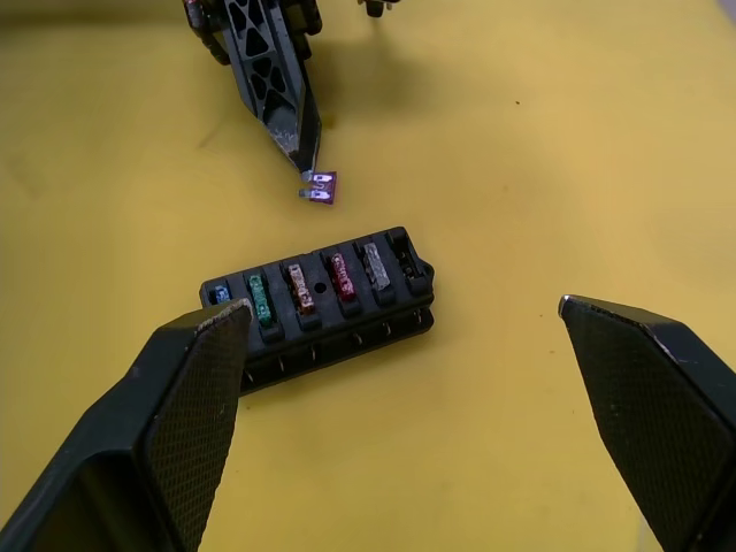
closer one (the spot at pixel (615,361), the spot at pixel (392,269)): the spot at pixel (615,361)
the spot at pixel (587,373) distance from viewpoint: 4 inches
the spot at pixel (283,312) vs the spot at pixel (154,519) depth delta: 5 inches
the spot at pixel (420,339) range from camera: 8 inches
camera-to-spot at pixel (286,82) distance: 8 inches
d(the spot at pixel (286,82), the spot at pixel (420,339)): 5 inches
